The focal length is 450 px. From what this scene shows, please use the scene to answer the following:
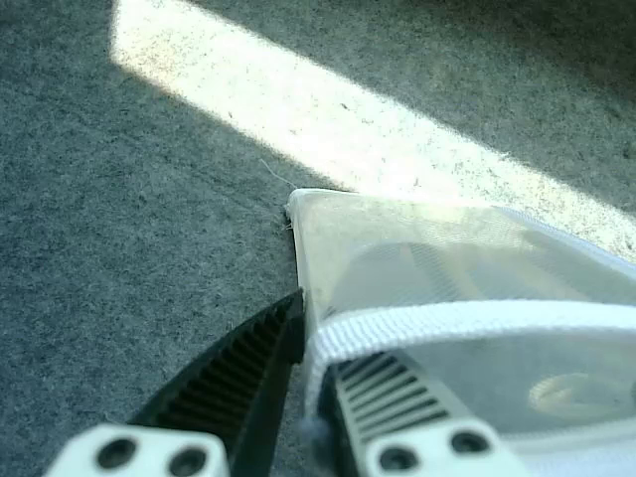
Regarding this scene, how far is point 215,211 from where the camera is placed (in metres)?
0.288

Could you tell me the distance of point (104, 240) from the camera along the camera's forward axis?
278 millimetres

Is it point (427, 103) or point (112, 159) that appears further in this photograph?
point (427, 103)

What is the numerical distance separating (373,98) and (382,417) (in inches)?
10.50

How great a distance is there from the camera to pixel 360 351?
0.329 feet

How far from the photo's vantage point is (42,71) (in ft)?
0.997

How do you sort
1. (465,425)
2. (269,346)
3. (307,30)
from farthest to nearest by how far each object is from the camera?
(307,30) > (269,346) > (465,425)

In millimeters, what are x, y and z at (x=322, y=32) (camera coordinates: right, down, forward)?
(4, -149, 326)

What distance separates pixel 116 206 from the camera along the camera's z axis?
0.285m

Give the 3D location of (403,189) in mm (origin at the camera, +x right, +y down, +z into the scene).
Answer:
(58, -33, 301)

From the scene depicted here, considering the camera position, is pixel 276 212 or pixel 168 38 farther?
pixel 168 38

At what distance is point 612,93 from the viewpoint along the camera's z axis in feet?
1.087

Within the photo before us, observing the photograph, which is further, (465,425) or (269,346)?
(269,346)

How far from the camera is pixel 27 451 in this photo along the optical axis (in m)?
0.247

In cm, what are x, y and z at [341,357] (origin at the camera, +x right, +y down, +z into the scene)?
(0.5, 2.7, 10.0)

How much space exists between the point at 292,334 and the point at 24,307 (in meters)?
0.218

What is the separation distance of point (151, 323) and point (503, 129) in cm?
26.7

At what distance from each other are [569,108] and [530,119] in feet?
0.107

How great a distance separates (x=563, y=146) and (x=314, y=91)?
0.179 meters

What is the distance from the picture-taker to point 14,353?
0.849 feet

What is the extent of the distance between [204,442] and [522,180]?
293 millimetres

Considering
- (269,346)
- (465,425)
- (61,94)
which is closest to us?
(465,425)

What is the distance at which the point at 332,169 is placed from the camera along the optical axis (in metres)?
0.301
